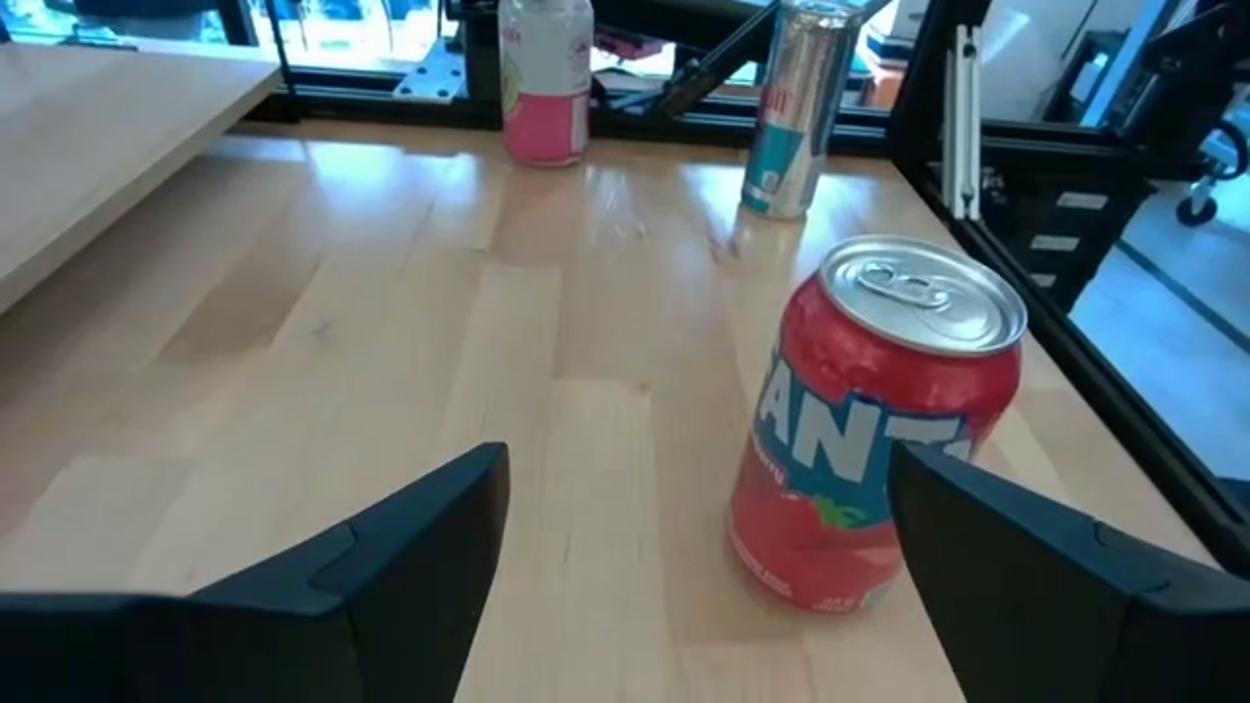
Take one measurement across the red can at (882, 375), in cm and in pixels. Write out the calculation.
True size ≈ 12.4 cm
Edge pixels: (754, 573), (962, 254)
Size in the image = √((962 - 754)² + (573 - 254)²) = 381 px
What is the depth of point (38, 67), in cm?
43.3
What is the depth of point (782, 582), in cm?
21.6
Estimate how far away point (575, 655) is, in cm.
20.8
